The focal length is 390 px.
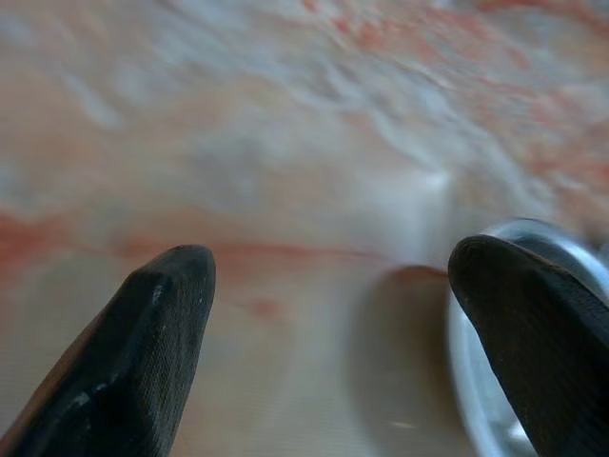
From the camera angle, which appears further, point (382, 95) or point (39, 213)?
point (382, 95)

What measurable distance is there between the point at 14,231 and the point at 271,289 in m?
0.097

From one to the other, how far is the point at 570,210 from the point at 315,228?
0.660 feet

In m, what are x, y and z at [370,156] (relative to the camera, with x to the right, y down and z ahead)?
(0.036, -0.042, 0.218)

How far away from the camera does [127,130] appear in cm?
17.1

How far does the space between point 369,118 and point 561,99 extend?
21.7 cm

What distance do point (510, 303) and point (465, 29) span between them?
321 mm

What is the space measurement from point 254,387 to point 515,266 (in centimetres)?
10.3

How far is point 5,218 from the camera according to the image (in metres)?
0.139

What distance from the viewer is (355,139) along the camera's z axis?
219mm

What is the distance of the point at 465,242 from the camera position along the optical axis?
0.323 feet

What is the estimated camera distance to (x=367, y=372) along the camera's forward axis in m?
0.163

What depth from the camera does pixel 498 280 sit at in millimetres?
82

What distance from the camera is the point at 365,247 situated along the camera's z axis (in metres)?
0.191

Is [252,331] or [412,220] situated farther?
[412,220]

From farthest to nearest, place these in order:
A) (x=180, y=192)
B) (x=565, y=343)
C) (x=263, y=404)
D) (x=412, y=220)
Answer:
(x=412, y=220) → (x=180, y=192) → (x=263, y=404) → (x=565, y=343)

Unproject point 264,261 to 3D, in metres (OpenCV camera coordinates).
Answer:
(-0.019, 0.013, 0.168)

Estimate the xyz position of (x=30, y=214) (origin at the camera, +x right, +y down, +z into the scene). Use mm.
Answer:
(-103, -6, 142)

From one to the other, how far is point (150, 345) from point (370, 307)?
0.129m

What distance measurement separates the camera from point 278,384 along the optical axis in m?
0.148

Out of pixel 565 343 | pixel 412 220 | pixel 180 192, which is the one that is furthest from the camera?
pixel 412 220

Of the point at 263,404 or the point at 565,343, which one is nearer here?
the point at 565,343

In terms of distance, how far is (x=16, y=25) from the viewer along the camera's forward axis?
0.172 m
